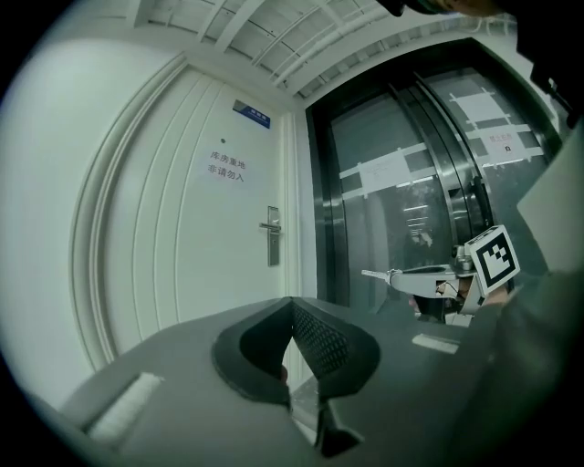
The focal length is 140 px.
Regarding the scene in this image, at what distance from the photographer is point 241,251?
60.7 centimetres

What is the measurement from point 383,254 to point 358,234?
0.211 m

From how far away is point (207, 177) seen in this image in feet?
1.718

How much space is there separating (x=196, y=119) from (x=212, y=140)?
15.1cm

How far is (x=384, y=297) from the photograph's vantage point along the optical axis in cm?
70.6

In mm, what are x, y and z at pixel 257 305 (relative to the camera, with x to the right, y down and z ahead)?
(-26, 55, 93)

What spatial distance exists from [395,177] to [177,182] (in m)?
1.144

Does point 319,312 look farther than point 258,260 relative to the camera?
No

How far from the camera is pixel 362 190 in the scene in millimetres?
870

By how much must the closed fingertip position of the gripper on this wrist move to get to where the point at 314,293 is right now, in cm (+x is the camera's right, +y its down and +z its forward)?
(14.1, 37.0, 77.3)

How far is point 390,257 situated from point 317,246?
476 millimetres

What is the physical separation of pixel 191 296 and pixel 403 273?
0.641m

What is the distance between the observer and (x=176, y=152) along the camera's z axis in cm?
42.6

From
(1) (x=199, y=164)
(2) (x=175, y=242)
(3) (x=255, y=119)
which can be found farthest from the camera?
(3) (x=255, y=119)

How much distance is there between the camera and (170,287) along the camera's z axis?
379 millimetres

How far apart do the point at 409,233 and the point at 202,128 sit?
1.225 metres

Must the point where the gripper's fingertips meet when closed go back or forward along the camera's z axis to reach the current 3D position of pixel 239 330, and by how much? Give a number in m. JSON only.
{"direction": "back", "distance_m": 0.050}

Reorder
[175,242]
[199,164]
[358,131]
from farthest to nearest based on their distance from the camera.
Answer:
[358,131] → [199,164] → [175,242]

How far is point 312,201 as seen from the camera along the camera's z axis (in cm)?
99.3

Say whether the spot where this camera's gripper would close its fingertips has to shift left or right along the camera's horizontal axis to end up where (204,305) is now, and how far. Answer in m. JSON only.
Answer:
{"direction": "left", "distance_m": 0.356}

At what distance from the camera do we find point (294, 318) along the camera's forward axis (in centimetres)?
9.7

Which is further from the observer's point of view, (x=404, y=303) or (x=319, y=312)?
(x=404, y=303)

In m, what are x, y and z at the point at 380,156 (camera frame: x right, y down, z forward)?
(0.604, -0.511, 0.778)

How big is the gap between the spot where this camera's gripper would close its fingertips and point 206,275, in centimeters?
52.7

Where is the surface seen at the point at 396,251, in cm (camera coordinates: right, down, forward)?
(61.1, 11.9, 69.4)

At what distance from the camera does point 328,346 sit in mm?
64

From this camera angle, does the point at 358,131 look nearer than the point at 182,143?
No
